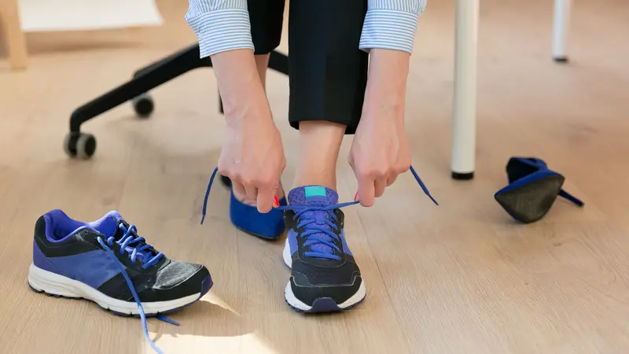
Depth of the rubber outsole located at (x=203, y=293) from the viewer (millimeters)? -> About 1584 millimeters from the camera.
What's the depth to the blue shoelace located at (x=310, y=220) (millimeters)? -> Roughly 1661 millimeters from the viewpoint.
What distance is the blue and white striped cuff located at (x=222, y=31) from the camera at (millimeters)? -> That's 1611 millimeters.
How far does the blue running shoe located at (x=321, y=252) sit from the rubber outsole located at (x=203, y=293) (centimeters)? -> Looks like 17.4 centimeters.
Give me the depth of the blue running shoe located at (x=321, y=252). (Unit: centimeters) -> Its depth is about 162.8 centimeters.
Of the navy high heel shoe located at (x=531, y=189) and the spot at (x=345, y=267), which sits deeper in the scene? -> The navy high heel shoe located at (x=531, y=189) is further.
